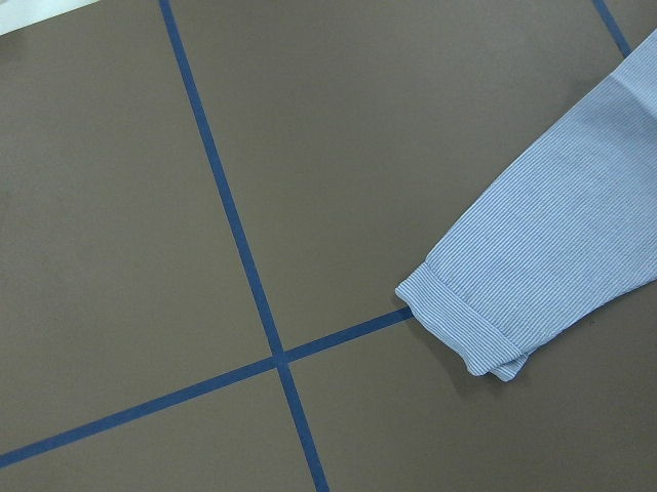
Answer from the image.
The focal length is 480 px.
By my estimate, the spot at x=103, y=359 is 410 mm from the camera.
Along the camera's viewing axis, the spot at x=426, y=105 is 448 mm out.
Seen from the camera, the spot at x=110, y=364 lies at a depth of 409 mm.
The spot at x=514, y=214 sits 420 mm from the camera.
